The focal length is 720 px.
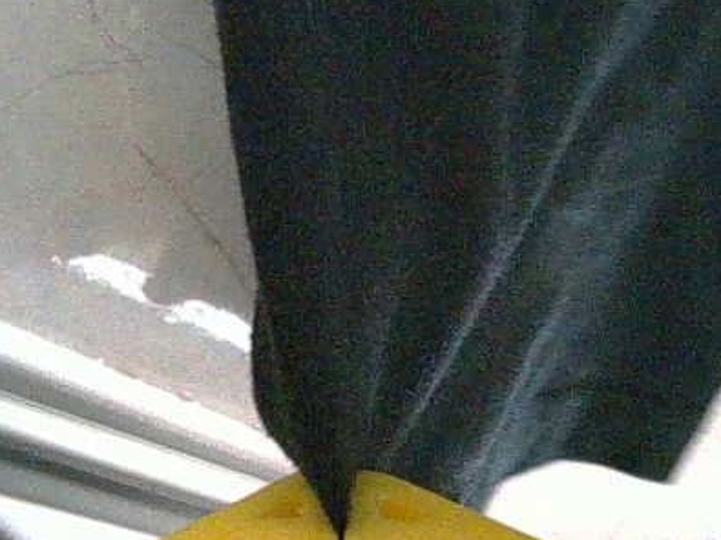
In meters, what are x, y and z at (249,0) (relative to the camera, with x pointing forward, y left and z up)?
(0.118, 0.019, 0.045)

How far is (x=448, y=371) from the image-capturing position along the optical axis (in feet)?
0.521

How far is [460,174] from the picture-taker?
0.457ft

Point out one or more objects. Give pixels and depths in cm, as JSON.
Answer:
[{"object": "black t-shirt", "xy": [493, 148], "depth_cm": 14.0}]

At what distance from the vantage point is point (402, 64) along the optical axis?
13.0 centimetres

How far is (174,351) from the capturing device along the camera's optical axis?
0.147 meters

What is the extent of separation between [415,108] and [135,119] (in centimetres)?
5.1

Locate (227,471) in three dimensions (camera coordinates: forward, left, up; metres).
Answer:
(0.164, 0.030, -0.046)

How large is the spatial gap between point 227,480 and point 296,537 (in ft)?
0.320

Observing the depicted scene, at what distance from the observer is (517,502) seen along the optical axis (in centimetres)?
20.3

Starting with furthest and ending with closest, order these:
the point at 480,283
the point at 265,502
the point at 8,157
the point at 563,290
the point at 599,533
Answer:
1. the point at 599,533
2. the point at 563,290
3. the point at 480,283
4. the point at 8,157
5. the point at 265,502

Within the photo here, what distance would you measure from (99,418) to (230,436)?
0.029m

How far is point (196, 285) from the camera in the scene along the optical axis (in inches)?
5.63

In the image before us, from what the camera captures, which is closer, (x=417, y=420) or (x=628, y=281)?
(x=417, y=420)

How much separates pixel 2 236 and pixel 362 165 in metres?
0.066

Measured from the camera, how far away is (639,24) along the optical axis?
0.151m

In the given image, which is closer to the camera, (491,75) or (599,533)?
(491,75)

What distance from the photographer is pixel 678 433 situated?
201 mm
